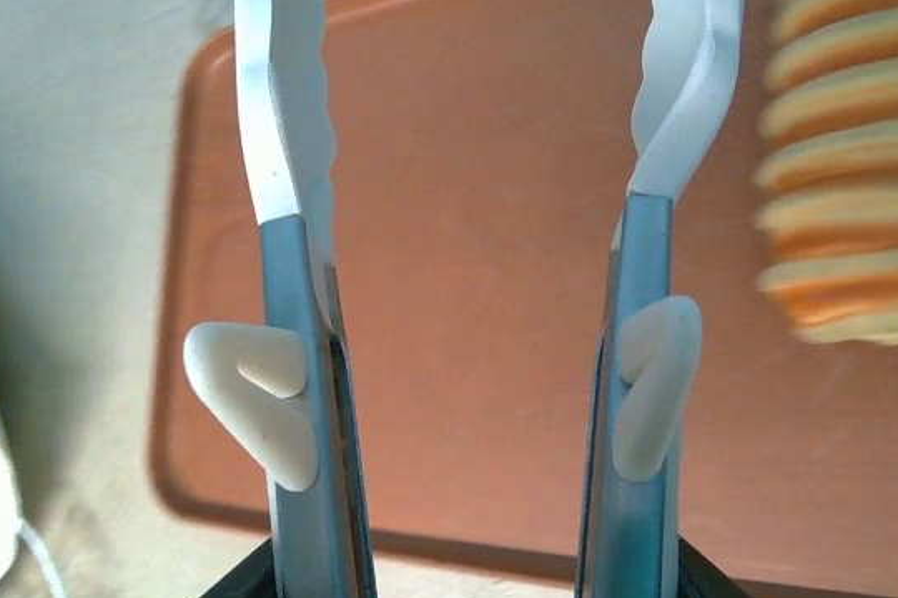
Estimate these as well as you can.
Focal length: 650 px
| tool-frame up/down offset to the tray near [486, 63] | 4.7cm up |
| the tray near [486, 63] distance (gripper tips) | 25.0cm |
